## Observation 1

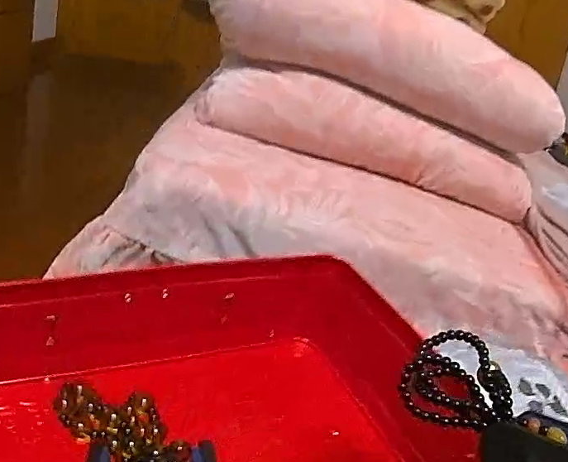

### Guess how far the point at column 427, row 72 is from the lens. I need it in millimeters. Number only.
779

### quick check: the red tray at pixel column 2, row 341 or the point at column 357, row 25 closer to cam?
red tray at pixel column 2, row 341

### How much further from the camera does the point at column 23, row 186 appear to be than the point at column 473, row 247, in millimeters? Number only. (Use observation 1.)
650

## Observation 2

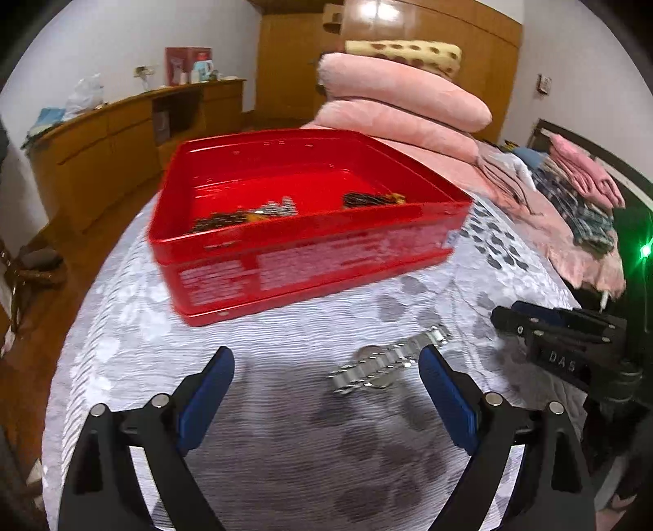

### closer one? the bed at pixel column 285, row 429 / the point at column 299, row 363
bed at pixel column 285, row 429

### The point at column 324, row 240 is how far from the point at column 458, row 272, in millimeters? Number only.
150

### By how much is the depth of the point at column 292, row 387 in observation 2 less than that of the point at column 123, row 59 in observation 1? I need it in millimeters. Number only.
3354

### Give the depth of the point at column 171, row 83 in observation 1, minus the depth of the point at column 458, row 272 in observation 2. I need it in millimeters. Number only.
2806

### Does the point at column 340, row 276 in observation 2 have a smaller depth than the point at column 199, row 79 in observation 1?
Yes.

